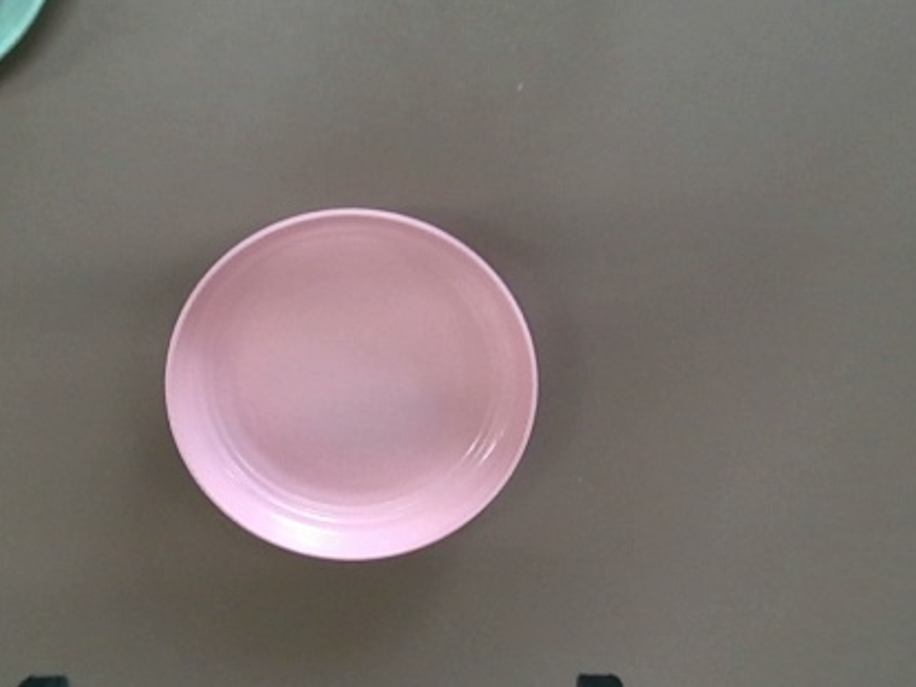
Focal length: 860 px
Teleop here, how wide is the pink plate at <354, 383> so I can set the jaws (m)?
0.198
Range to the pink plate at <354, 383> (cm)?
47.7
